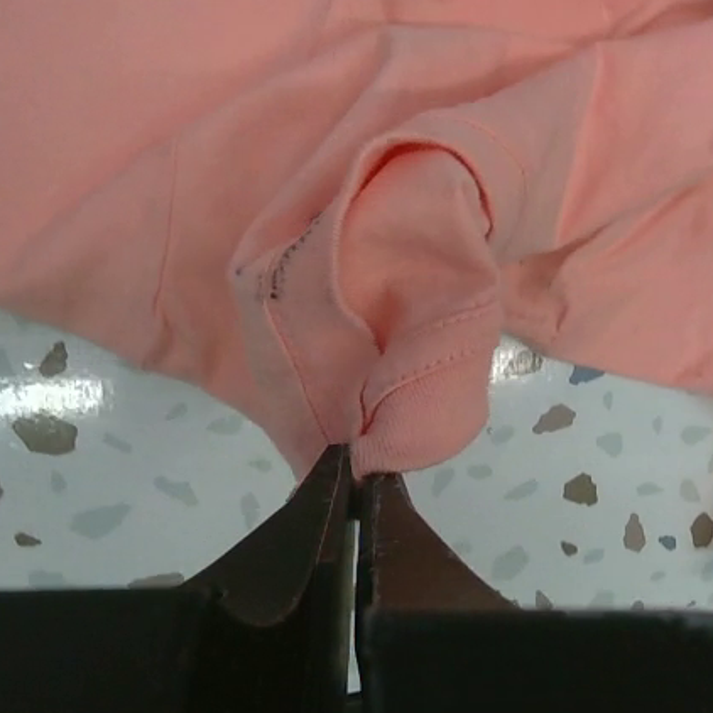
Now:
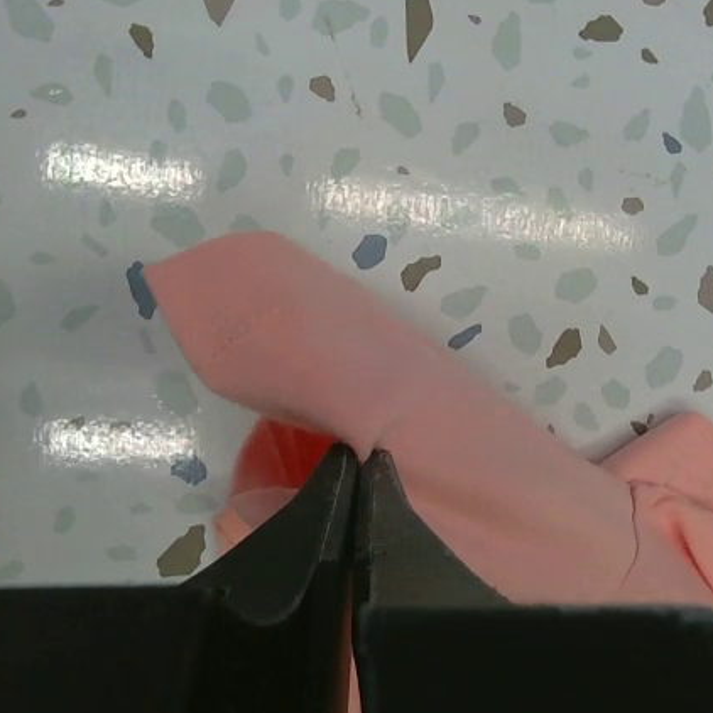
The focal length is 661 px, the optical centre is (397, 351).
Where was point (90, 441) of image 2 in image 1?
out of view
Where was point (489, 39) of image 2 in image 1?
out of view
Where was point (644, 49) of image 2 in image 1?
out of view
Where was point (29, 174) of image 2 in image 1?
out of view
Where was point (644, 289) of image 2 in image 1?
out of view
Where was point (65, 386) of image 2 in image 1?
out of view
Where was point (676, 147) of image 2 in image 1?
out of view
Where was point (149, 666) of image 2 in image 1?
on the gripper
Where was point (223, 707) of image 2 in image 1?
on the gripper
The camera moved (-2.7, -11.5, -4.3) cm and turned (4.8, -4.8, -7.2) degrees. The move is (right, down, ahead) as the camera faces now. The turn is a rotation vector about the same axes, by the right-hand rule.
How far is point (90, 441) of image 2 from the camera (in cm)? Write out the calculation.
Same point in image 1: out of view, so can't triangulate
Estimated depth ≈ 25.6 cm
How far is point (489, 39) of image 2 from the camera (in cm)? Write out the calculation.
Same point in image 1: out of view, so can't triangulate
Estimated depth ≈ 26.4 cm
